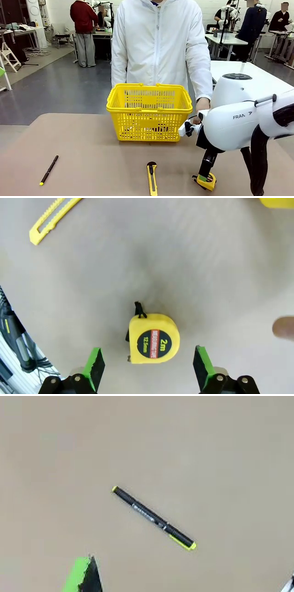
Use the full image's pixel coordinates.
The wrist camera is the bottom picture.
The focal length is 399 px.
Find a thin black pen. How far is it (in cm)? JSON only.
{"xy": [154, 518], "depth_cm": 51.8}
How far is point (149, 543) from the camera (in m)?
0.517
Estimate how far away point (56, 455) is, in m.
0.532
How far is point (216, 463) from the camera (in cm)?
55.1
